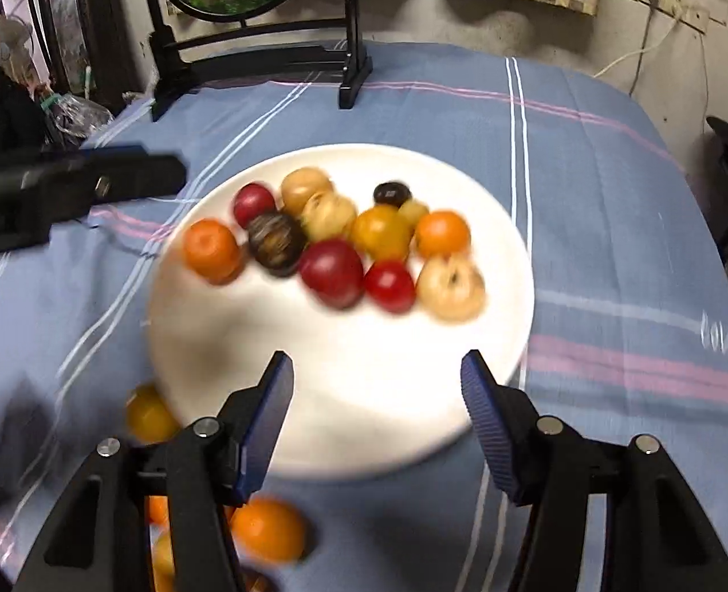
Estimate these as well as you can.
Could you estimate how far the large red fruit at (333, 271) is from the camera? Approximately 20.4 centimetres.
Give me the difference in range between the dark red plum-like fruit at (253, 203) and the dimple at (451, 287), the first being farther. Roughly 4.2 centimetres farther from the camera.
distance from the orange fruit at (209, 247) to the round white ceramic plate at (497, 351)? Best guess: 19.4 centimetres.
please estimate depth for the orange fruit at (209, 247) About 22.3 centimetres.
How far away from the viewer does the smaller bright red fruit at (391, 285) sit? 20.8 centimetres from the camera.
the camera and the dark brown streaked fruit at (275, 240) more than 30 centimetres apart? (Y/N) N
